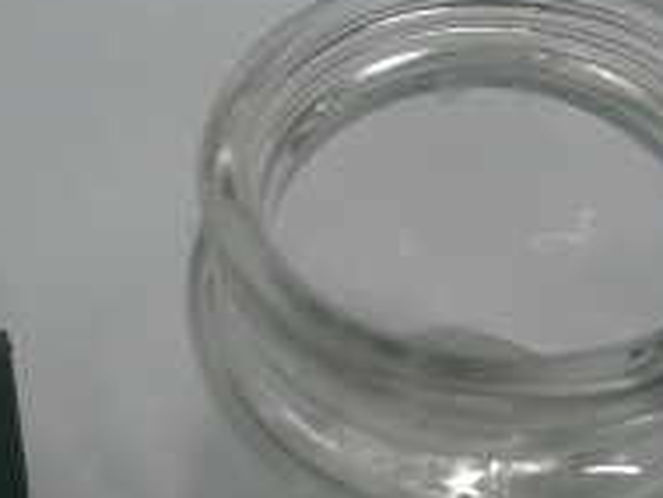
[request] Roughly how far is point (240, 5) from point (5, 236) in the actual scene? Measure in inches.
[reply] 4.6 in
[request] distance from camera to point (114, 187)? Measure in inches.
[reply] 8.7 in
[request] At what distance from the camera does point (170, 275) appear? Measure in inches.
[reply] 7.8 in
